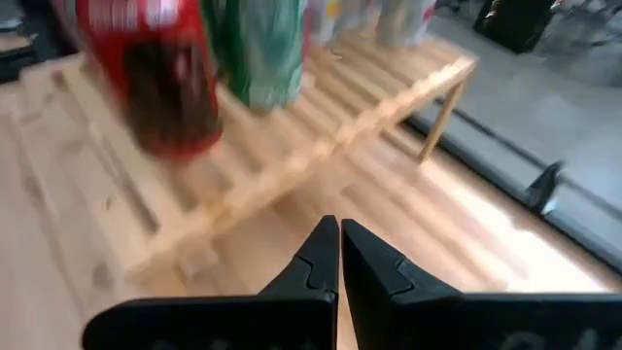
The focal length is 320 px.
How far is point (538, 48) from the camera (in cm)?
251.7
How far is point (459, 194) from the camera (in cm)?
45.3
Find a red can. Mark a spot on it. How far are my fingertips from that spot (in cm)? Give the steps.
Where the fingertips would meet: pixel (347, 228), depth ≈ 10.9 cm
Red can: pixel (143, 37), depth ≈ 15.5 cm
Ahead = object depth - fingertip depth = 15.5 - 10.9 = 4.6 cm
Right of the fingertips ≈ -9.7 cm
Down from the fingertips ≈ -8.7 cm
Total distance = sqrt(ahead^2 + right^2 + down^2) = sqrt(4.6^2 + (-9.7)^2 + (-8.7)^2) = 13.8 cm
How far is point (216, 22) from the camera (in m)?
0.233
